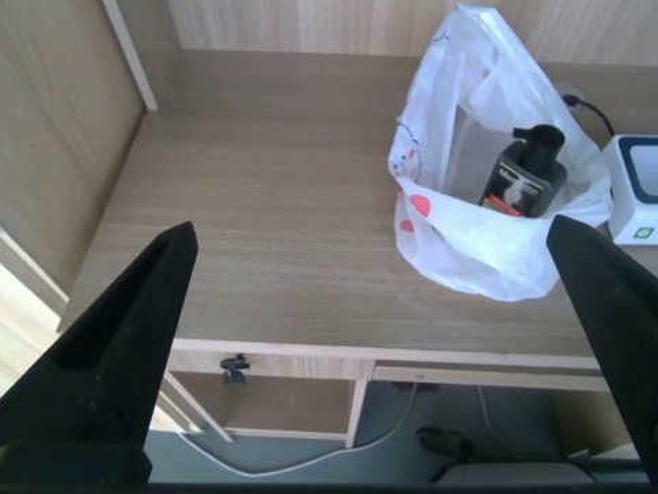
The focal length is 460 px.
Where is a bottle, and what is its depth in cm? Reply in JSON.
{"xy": [529, 177], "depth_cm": 43.0}
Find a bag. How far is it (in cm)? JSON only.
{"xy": [483, 93], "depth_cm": 57.7}
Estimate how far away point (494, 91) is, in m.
0.569
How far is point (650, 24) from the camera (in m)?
0.624
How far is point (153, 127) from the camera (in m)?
0.599
